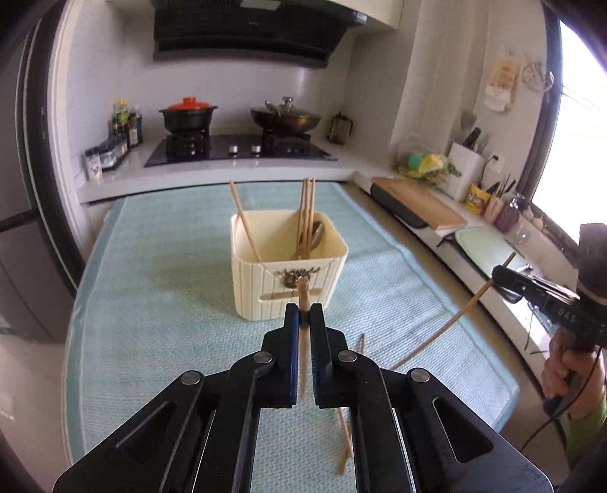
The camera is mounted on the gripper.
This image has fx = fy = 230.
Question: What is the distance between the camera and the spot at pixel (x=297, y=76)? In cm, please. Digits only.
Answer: 102.9

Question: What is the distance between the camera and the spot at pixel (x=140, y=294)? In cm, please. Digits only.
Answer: 34.4

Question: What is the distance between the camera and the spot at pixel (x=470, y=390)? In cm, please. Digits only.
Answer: 28.3

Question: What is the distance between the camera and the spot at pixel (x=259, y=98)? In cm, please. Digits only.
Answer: 104.5

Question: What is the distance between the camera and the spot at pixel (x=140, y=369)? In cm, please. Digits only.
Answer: 24.6

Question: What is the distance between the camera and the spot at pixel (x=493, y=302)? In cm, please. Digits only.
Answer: 40.9

